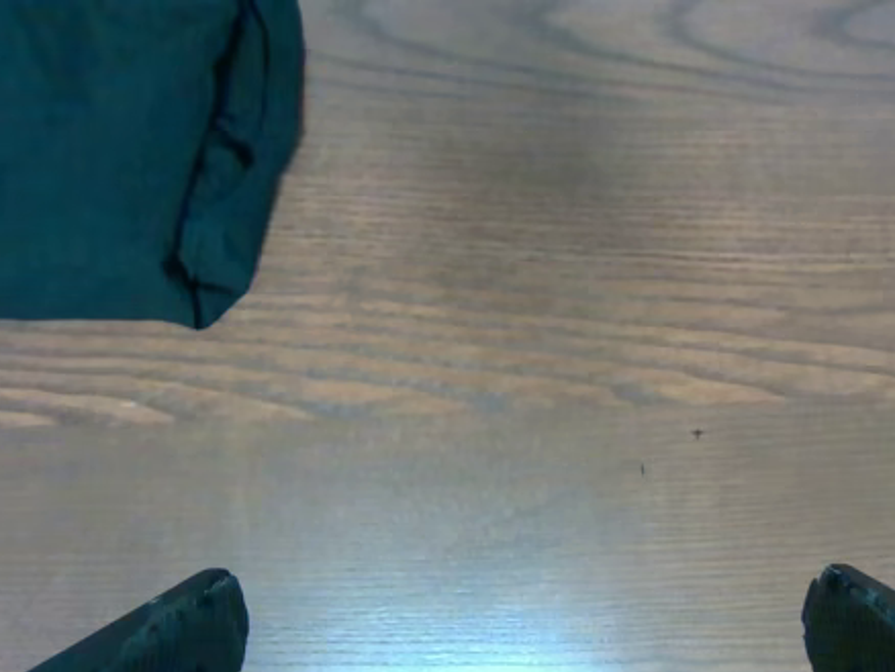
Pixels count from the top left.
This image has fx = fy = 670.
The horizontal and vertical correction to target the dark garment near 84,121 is 23.0 cm left and 3.7 cm up.
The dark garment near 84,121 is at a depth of 34.2 cm.
